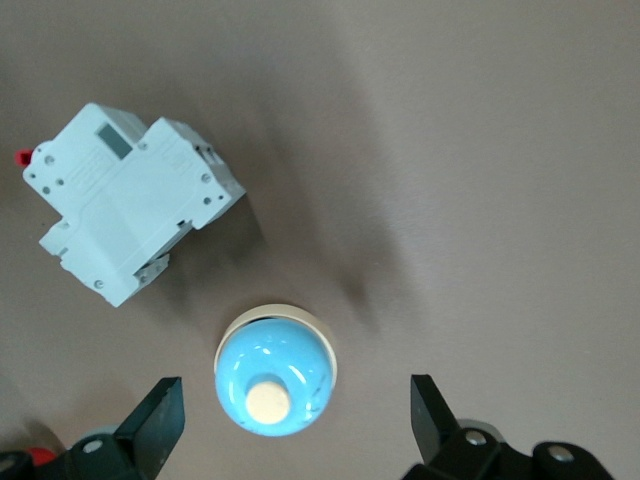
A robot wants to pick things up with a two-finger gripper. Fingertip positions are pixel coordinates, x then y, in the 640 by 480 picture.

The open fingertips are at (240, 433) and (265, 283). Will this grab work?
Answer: Yes

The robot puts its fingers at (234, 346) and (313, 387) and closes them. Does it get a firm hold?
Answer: No

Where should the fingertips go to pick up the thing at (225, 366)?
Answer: [[194, 348], [354, 379]]

